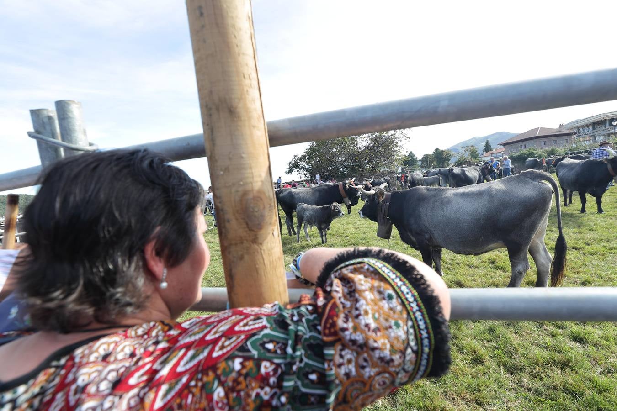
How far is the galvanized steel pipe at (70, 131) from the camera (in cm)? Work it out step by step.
Edges: (65, 99), (78, 153)
Real span: about 21.5 cm
Span in pixels = sqrt((78 - 65)^2 + (153 - 99)^2) = 56 px
Focal length: about 330 px
Depth = focal length * real span / span in pixels = 330 * 21.5 / 56 = 126.7 cm
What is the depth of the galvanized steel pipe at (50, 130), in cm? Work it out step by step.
Edges: (42, 108), (53, 163)
Real span: about 22.9 cm
Span in pixels = sqrt((53 - 42)^2 + (163 - 108)^2) = 56 px
Depth = focal length * real span / span in pixels = 330 * 22.9 / 56 = 134.9 cm
